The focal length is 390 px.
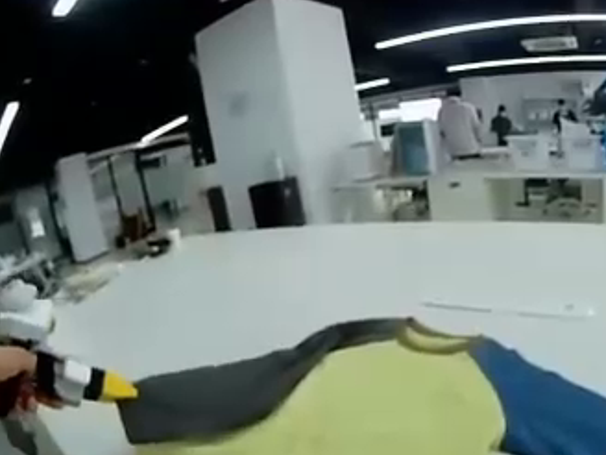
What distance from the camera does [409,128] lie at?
256.4 centimetres

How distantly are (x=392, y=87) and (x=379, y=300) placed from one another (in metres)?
7.006

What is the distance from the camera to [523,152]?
2188 mm

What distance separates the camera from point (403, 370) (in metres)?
0.470

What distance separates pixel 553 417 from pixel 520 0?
508.3cm

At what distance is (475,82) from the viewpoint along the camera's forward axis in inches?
271.54

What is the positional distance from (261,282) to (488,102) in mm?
7423

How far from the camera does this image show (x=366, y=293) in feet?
2.525

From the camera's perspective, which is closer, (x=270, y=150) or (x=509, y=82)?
(x=270, y=150)

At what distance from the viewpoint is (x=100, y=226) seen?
7.738 metres

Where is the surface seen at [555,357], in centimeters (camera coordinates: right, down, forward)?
(32.5, 15.8, 40.9)

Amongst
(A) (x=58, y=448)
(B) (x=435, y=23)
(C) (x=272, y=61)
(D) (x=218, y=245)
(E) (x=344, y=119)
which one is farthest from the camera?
(B) (x=435, y=23)

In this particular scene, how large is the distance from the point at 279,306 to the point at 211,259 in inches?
25.84

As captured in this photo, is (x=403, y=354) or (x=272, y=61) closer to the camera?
(x=403, y=354)

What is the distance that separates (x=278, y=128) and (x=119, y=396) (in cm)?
303.8

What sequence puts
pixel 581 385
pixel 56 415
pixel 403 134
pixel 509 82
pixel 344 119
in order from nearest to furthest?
pixel 581 385, pixel 56 415, pixel 403 134, pixel 344 119, pixel 509 82

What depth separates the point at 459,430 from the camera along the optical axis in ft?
1.095

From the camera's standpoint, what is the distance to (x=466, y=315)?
0.587 meters

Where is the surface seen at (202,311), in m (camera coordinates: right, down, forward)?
(-0.238, 0.188, 0.879)

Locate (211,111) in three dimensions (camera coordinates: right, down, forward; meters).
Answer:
(-0.909, -1.155, 3.691)

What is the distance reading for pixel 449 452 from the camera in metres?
0.308

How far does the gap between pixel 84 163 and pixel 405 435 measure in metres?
8.775

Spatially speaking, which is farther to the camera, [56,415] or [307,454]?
[56,415]
